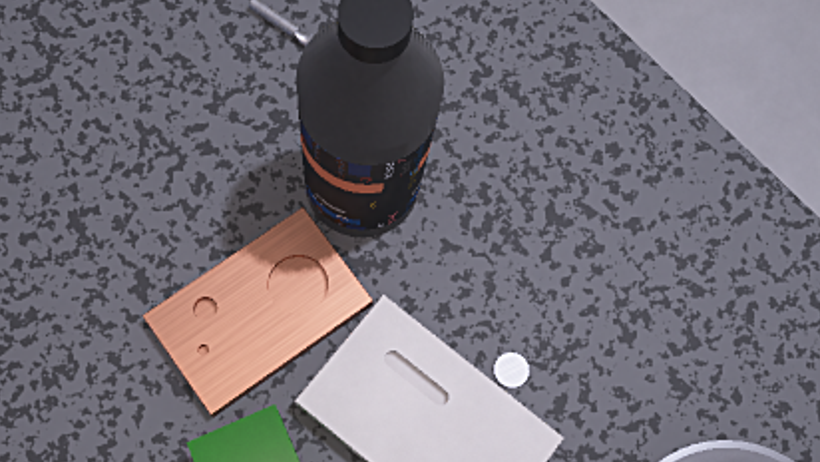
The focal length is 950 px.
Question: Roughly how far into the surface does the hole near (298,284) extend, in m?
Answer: About 0.005 m.

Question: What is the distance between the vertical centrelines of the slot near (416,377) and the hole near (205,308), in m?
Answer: About 0.122 m.

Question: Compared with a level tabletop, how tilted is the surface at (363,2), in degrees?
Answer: About 0°.

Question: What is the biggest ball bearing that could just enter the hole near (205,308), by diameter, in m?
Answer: About 0.013 m.

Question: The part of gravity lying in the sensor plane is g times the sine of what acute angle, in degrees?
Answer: About 18°.

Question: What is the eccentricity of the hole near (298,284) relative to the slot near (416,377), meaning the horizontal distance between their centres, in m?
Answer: About 0.084 m.

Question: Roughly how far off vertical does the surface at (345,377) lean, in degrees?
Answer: About 90°.

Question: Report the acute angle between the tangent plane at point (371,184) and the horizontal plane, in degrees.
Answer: About 90°.

